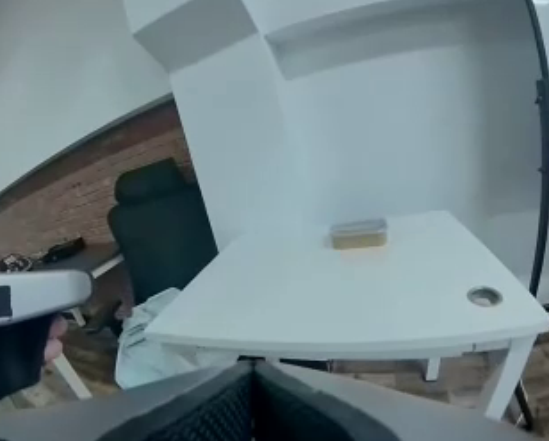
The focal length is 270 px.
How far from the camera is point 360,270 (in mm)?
625

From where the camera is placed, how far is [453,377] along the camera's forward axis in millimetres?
956

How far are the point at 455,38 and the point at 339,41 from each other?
17.32 inches

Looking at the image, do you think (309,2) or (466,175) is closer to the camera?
(309,2)

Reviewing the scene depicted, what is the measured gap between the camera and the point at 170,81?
3.145 ft

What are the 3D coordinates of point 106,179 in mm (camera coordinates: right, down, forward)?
(-1010, -258, 1442)

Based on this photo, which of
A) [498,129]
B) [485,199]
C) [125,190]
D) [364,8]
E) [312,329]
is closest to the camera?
[312,329]

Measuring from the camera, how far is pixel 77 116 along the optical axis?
47.08 inches

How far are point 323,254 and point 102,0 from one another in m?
1.55

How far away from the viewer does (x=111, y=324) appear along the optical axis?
37.14 inches

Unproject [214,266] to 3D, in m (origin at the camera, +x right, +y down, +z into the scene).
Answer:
(-0.189, 0.147, 0.829)

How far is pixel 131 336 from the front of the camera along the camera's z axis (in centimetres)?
91.4

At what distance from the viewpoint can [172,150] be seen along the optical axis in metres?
1.27

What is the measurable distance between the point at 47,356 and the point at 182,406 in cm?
17.7

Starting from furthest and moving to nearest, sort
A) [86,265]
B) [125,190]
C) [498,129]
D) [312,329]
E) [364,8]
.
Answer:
[86,265]
[125,190]
[498,129]
[364,8]
[312,329]

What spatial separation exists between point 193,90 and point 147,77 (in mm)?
300

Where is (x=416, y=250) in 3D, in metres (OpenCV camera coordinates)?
(0.364, 0.075, 0.647)

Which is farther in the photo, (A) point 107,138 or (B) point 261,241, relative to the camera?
(A) point 107,138

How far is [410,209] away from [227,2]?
1.01 meters

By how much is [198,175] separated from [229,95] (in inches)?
13.23

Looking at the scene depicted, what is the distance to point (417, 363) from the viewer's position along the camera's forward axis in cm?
108.7

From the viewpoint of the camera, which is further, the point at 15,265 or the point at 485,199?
the point at 15,265

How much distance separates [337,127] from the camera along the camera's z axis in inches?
40.58
